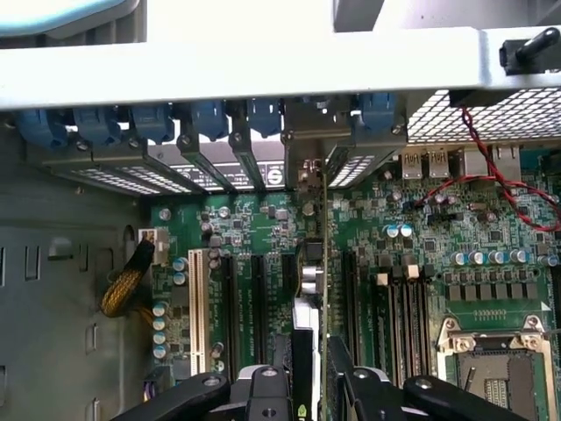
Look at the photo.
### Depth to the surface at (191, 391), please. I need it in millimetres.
Around 98 millimetres.

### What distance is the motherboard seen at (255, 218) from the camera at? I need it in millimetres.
About 241 millimetres from the camera.

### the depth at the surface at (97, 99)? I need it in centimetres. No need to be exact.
The depth is 9 centimetres.

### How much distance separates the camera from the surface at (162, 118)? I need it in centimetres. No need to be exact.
I'd say 12 centimetres.

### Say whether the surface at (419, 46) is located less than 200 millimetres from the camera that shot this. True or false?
true

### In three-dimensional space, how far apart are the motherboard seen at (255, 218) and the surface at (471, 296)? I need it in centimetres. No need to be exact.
Close to 15 centimetres.

